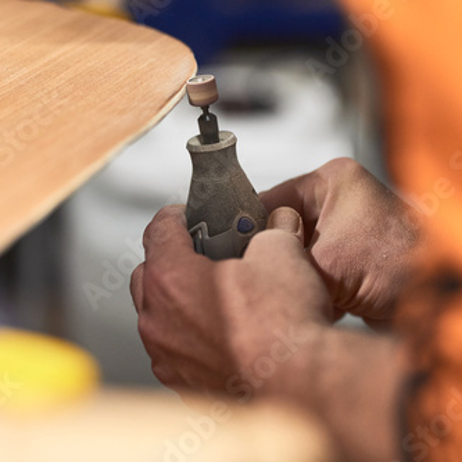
In camera coordinates, the rotary power tool seen at (218, 183) has a depth of 0.651 meters.
The rotary power tool seen at (218, 183) lies at a distance from the point at (160, 229) of about 0.042 meters.
Between the point at (160, 229) and the point at (10, 135), the one lying at greater depth is the point at (160, 229).
The camera is separated from the point at (181, 261) by 0.630 meters.
Measured in 3D, the distance from the point at (251, 382) to the point at (10, 135) is 0.173 meters.
